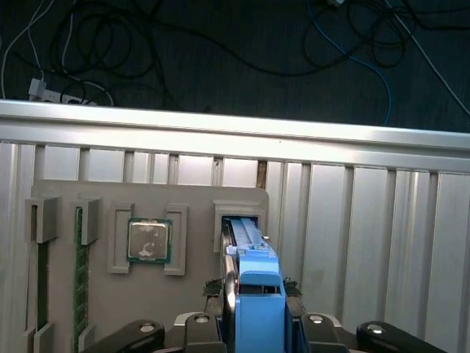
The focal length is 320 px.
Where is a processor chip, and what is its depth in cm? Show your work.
Location: (148, 240)
Edges: (127, 239), (170, 241)
Size in the image = √((170 - 127)² + (241 - 239)²) = 43 px
Actual size ≈ 3.6 cm
Depth = focal length · actual size / size in the image = 320 · 3.6 / 43 = 26.8 cm
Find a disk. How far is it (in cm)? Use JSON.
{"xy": [250, 247], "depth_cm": 16.1}
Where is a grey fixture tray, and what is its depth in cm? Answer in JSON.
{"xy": [194, 297], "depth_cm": 28.0}
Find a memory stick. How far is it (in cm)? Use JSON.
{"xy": [80, 280], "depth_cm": 26.1}
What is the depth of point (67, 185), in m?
0.27
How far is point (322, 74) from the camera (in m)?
1.11
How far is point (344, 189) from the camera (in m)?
0.29
